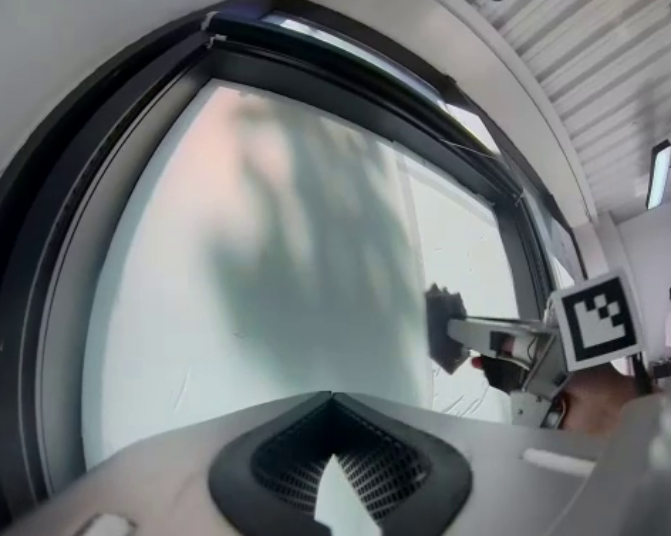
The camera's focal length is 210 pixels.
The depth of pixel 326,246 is 27.3cm.
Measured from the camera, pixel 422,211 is 39.6cm away.
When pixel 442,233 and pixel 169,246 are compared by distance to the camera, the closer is pixel 169,246.
